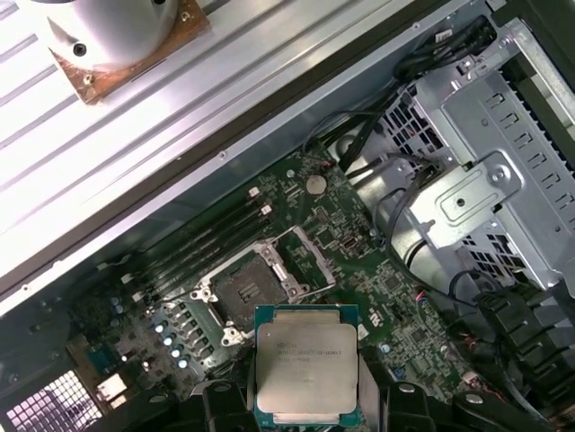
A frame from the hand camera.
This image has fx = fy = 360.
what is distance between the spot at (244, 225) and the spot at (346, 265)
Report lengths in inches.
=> 4.3 in or so.
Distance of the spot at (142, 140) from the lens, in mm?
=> Its depth is about 379 mm.
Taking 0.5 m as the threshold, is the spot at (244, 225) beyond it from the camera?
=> no
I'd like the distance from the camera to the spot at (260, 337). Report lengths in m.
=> About 0.151 m from the camera.
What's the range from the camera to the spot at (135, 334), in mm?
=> Roughly 352 mm.
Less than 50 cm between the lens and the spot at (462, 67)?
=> yes
